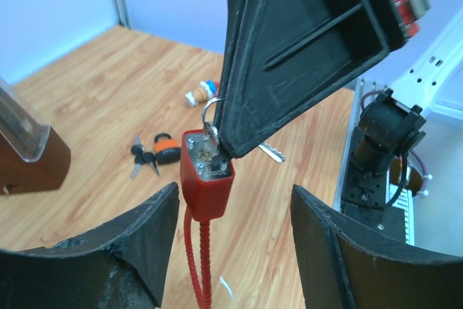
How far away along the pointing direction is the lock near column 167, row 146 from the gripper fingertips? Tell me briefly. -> Something like 240 mm.
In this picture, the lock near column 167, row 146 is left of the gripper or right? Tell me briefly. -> Hmm, left.
